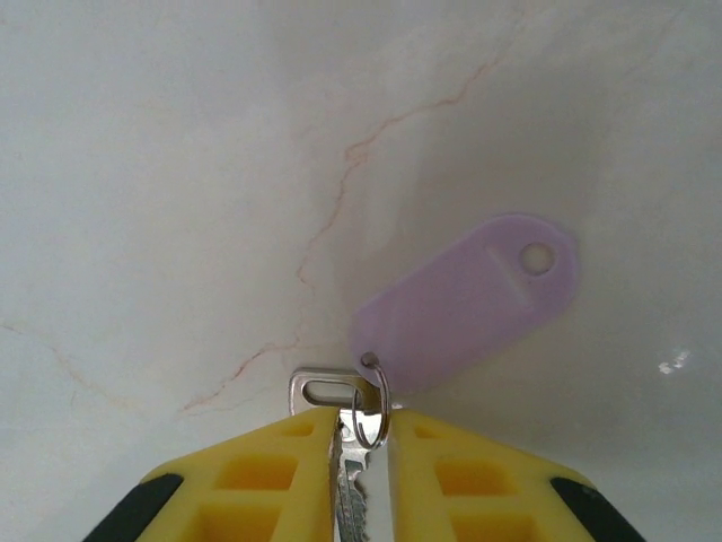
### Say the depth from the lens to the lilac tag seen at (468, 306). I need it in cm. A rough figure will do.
9 cm

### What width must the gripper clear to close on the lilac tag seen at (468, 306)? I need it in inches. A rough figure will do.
1 in

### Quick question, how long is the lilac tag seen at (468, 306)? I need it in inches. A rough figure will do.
2 in

